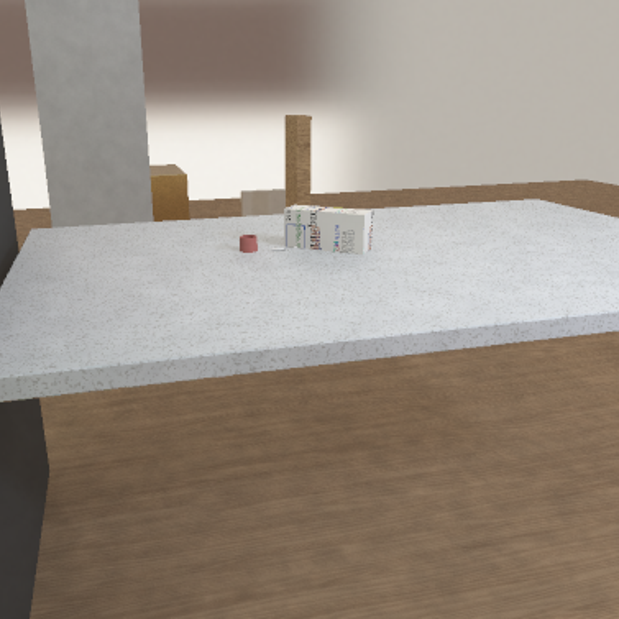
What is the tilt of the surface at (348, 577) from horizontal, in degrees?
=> 0 degrees
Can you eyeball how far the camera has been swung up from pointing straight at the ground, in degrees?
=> 71 degrees
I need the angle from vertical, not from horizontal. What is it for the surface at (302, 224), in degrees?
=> 0 degrees
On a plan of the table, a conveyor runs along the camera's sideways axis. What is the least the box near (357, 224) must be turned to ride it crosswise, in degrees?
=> 67 degrees
